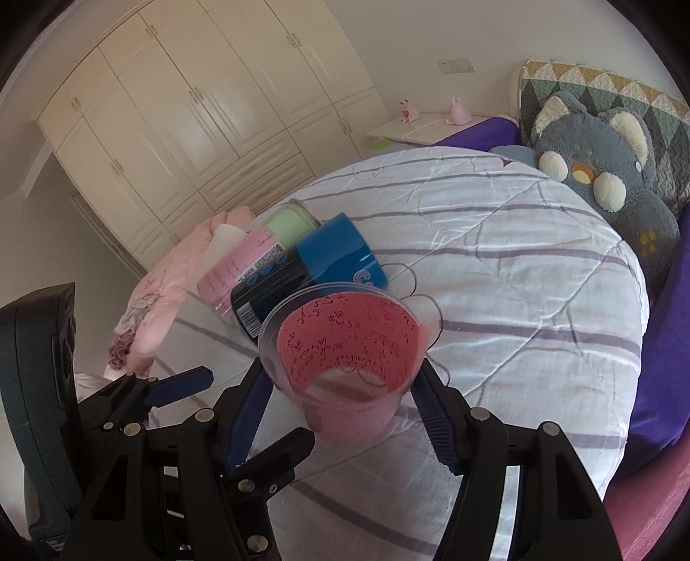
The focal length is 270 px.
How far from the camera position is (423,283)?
0.634 feet

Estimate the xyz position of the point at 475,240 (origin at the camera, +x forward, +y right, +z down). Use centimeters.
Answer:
(19.5, 11.2, -4.6)

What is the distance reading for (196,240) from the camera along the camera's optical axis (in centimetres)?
126.4

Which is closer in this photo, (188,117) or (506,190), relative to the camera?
(506,190)

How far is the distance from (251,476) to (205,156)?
208.0cm

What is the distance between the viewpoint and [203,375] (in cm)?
17.9

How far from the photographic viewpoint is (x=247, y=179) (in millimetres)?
1786

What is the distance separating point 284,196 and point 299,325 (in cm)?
203.0

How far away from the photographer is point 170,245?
182.3 cm

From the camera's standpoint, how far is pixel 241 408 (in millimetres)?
81

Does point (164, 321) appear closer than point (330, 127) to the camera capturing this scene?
Yes

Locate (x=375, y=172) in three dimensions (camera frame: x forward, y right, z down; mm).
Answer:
(370, 54, -187)

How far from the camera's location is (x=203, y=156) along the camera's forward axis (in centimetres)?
157.4

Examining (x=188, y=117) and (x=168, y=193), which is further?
(x=168, y=193)

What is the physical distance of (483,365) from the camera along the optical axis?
132 mm

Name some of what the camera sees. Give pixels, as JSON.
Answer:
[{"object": "grey plush toy", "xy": [604, 172]}]

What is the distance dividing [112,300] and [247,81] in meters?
2.79

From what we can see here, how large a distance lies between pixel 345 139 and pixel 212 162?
1.04 meters
